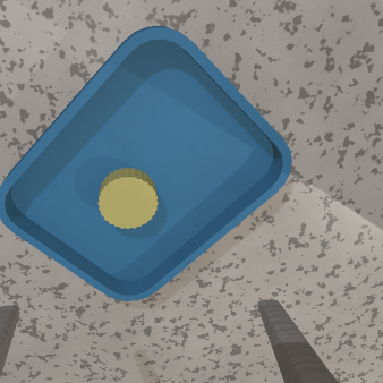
Prompt: Need the closer of the cap at 127,198 and pixel 59,27 to the camera.
Response: Looking at the cap at 127,198 and pixel 59,27, the camera sits closer to pixel 59,27.

Prompt: Estimate how far from the lens the tray at 157,139 is. (in mm)
Response: From where the picture was taken, the tray at 157,139 is about 197 mm away.

Prompt: I want to know how far pixel 212,73 is from the camera. (in mm)
Response: The distance between the lens and pixel 212,73 is 172 mm.

Prompt: Depth to pixel 199,148, please. (in mm)
Response: The camera sees pixel 199,148 at a depth of 204 mm.

Prompt: Between pixel 57,195 and pixel 98,0, which is further from where the shot was taken?
Response: Depth comparison of pixel 98,0 and pixel 57,195: the farther is pixel 57,195.

Prompt: dist the tray at 157,139 to pixel 59,27, in mm?
Response: The tray at 157,139 and pixel 59,27 sit about 76 mm from each other.

Prompt: How far is pixel 117,178 from where the picture was taken, in mm?
Response: The picture puts pixel 117,178 at a depth of 191 mm.

Prompt: How far is pixel 362,67 from where the picture was taken, in mm?
Response: From the lens, pixel 362,67 is about 202 mm away.

